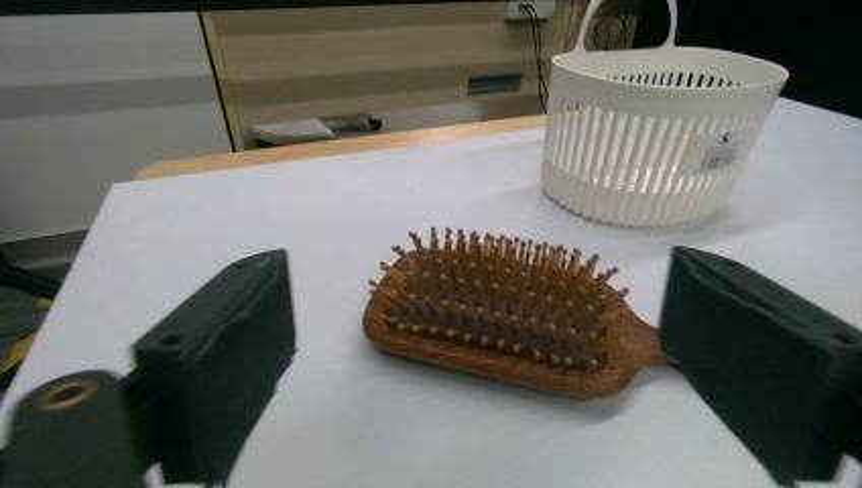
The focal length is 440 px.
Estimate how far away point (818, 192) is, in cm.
37.3
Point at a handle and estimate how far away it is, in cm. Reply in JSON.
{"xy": [578, 47], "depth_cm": 32.8}
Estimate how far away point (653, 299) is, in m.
0.25
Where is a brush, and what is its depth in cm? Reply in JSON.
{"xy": [495, 306], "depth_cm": 20.6}
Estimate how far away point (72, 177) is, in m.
1.24
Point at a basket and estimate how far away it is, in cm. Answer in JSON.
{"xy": [659, 108], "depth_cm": 26.3}
